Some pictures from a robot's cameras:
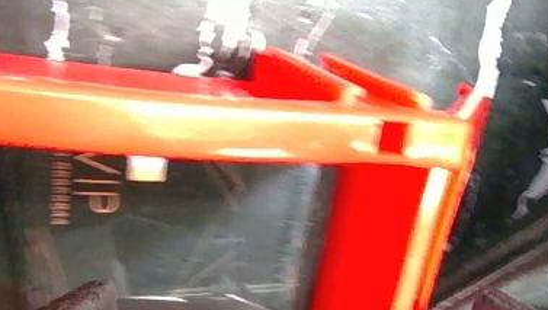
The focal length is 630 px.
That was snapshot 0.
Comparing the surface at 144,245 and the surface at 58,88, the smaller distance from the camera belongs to the surface at 58,88.
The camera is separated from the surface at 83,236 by 184 mm.
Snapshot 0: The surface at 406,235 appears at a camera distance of 152 mm.
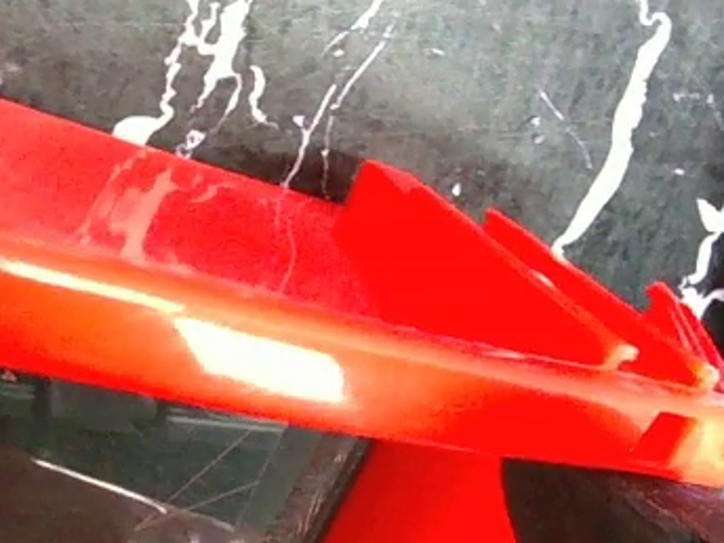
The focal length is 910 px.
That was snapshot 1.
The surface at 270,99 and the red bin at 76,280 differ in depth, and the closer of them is the red bin at 76,280.
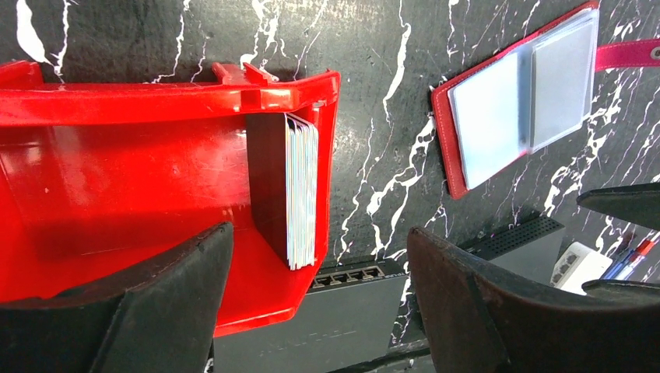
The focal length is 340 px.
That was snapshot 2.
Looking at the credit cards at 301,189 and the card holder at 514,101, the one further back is the card holder.
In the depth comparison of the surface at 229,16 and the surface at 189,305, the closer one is the surface at 189,305.
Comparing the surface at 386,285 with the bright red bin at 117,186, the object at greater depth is the surface at 386,285.
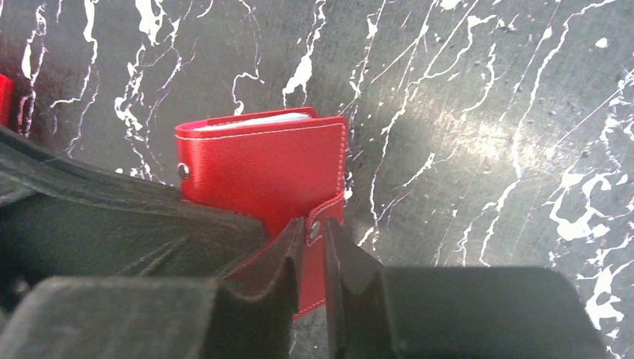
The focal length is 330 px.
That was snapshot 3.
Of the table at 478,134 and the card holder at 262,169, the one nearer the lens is the card holder.
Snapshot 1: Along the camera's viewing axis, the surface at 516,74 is 176 mm out.
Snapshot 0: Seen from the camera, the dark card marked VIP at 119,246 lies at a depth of 190 mm.
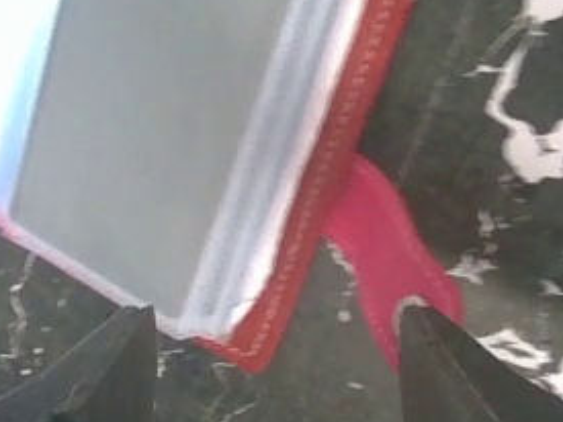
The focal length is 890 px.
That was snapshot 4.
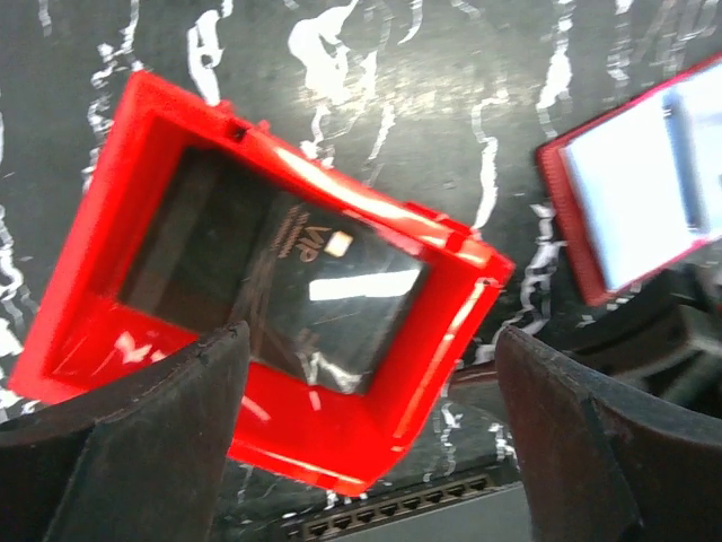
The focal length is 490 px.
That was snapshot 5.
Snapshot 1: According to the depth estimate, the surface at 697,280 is 225 mm from the camera.
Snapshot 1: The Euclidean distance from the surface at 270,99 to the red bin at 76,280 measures 86 mm.
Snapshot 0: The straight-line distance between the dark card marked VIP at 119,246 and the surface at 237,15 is 76 mm.
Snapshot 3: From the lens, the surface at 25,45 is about 269 mm away.
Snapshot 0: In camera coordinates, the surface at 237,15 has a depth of 182 mm.
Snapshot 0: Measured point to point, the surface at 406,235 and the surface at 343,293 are 49 mm apart.
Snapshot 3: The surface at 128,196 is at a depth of 106 mm.
